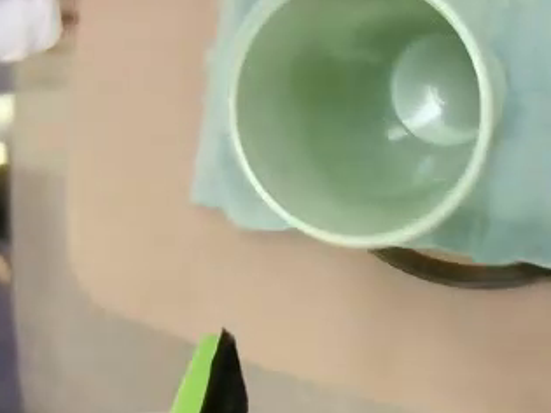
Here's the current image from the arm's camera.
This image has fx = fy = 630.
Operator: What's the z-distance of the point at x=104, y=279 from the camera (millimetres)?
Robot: roughly 477 millimetres
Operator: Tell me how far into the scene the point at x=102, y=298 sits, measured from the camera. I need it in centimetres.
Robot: roughly 48.2 centimetres
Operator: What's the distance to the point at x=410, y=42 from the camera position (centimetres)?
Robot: roughly 33.2 centimetres
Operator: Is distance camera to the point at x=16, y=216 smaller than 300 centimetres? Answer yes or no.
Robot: yes
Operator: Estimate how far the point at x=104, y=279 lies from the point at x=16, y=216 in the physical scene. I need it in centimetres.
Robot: roughly 133.6 centimetres
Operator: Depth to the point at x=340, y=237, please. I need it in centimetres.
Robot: roughly 20.0 centimetres
